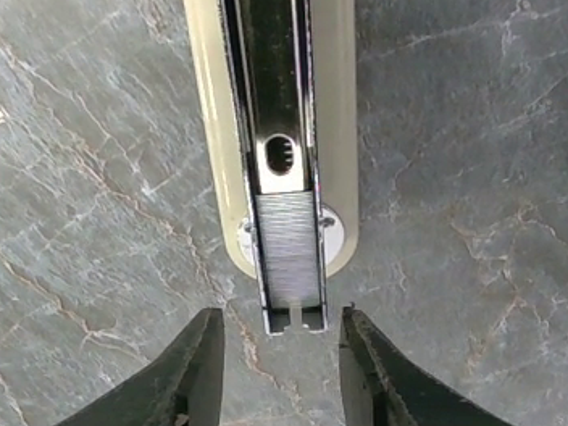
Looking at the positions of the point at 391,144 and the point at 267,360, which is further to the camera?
the point at 267,360

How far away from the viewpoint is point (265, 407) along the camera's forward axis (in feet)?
0.781

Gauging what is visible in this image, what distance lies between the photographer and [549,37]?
0.142m

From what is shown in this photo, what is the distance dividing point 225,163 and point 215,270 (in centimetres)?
4.5

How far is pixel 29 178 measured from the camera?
165mm

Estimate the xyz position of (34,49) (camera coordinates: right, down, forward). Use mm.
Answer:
(-55, -36, 142)

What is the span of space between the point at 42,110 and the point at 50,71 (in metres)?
0.011

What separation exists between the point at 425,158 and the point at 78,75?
87 mm

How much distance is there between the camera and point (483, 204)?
17.4 cm

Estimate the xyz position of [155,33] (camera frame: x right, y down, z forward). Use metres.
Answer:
(-0.028, -0.039, 0.140)

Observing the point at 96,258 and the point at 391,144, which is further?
the point at 96,258

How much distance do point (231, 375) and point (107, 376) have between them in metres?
0.044

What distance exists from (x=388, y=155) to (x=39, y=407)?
0.544ft

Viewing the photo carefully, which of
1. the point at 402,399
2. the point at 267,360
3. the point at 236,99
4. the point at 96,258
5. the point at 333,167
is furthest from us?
the point at 267,360

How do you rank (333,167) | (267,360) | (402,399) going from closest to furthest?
(402,399)
(333,167)
(267,360)

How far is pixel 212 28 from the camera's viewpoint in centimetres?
13.5

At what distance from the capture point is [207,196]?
0.559 feet

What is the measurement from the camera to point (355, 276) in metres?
0.192

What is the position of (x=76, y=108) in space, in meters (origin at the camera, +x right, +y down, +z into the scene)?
(-0.049, -0.025, 0.152)

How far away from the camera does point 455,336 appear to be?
21.2cm

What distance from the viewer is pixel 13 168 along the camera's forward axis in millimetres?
163

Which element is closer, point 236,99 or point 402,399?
point 402,399

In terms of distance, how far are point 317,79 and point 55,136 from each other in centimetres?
6.6
